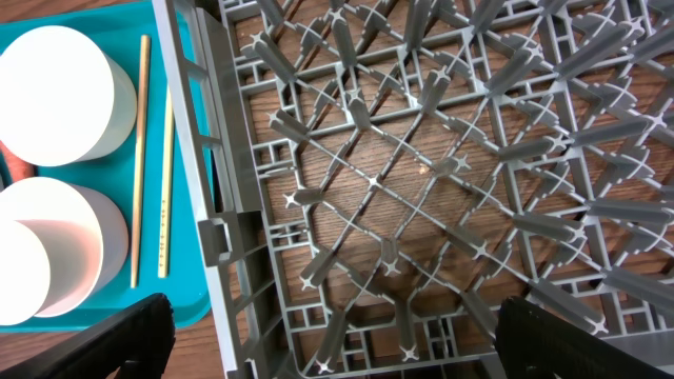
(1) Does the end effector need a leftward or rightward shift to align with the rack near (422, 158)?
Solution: I'd say right.
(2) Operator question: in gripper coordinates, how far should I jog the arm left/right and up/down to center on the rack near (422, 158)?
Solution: You'd move 7 centimeters right and 2 centimeters down.
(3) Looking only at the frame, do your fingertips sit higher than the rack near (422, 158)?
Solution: No.
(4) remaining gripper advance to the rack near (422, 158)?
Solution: 19 centimeters forward.
